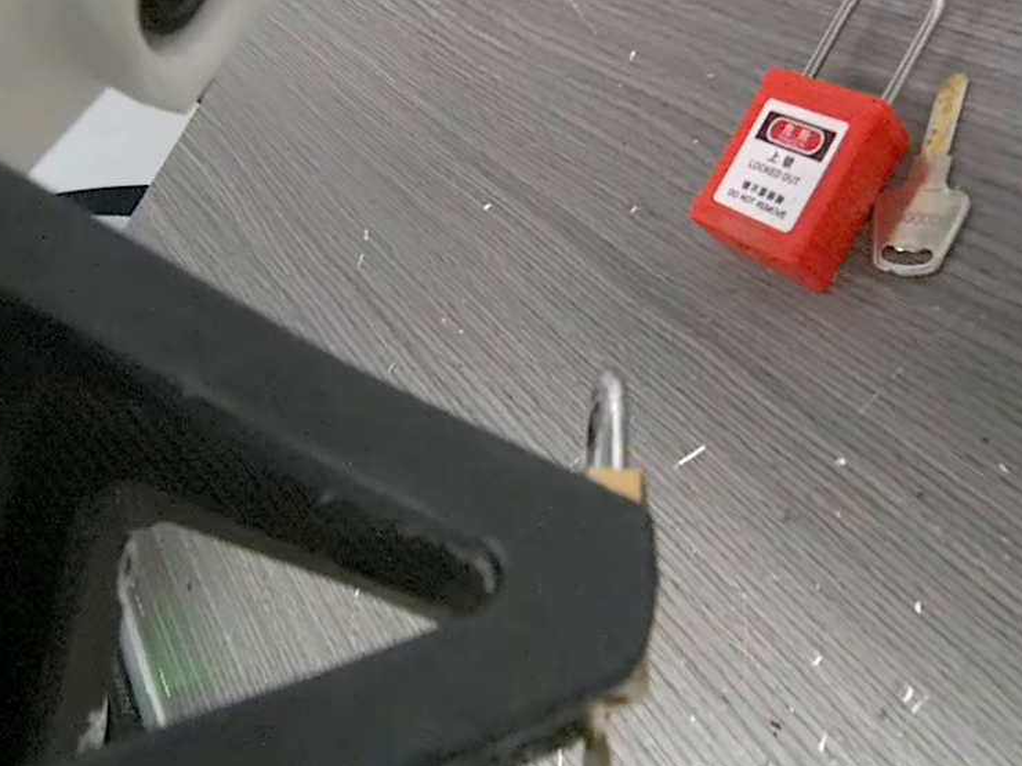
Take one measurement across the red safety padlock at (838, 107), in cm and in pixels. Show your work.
Actual size ≈ 4.1 cm
Edges: (773, 71), (908, 147)
Size in the image = √((908 − 773)² + (147 − 71)²) = 155 px
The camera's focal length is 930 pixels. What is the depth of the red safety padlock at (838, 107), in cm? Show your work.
Depth = focal length × actual size / size in the image = 930 × 4.1 / 155 = 24.6 cm
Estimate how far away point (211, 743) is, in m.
0.069
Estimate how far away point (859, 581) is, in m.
0.213
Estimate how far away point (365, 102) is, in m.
0.421
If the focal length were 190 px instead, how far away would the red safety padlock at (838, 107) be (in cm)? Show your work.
Depth = focal length × actual size / size in the image = 190 × 4.1 / 155 = 5.0 cm
